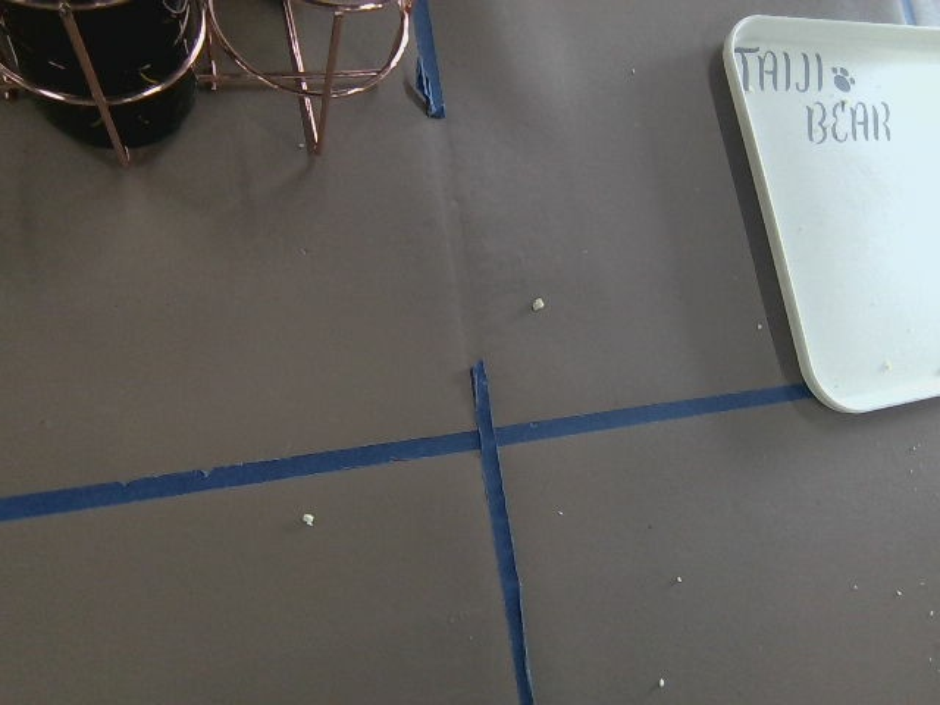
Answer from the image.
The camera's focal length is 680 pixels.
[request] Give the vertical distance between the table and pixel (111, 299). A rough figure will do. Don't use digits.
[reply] zero inches
